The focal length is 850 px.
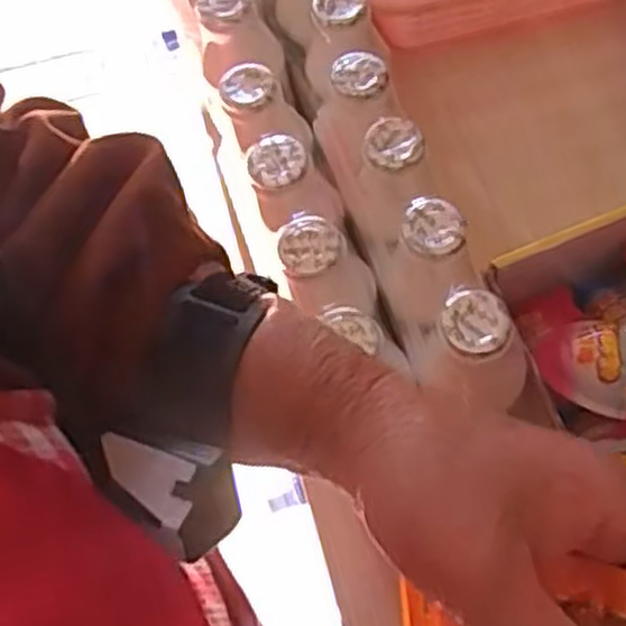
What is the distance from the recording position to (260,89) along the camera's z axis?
43.0 cm

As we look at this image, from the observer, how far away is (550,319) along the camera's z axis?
1.501 feet

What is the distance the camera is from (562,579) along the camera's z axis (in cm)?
28.4

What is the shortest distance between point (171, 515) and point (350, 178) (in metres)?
0.22

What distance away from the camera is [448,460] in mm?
274

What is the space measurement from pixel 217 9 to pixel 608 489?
0.33 meters

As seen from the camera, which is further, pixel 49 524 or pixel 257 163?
pixel 257 163

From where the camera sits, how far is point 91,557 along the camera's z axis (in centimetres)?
24.4

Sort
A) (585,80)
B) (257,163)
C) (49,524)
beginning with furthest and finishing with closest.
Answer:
(585,80)
(257,163)
(49,524)

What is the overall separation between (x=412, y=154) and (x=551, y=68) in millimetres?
239

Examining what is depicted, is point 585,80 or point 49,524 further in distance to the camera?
point 585,80

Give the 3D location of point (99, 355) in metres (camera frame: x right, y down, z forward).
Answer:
(-0.073, 0.013, 0.305)

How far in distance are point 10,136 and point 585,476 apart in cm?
23.7

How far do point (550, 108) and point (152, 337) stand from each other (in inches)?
14.94

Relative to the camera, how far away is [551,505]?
0.27 metres

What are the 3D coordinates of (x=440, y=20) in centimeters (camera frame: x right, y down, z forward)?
(9.3, -21.4, 59.1)

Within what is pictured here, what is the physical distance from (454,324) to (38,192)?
0.18 m

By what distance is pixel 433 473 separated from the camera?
27.2 centimetres

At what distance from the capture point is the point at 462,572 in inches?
10.24

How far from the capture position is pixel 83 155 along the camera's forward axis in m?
0.33

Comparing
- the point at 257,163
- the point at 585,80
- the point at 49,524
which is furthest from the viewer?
the point at 585,80

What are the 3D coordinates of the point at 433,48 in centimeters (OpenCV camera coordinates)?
(8.8, -19.4, 59.7)
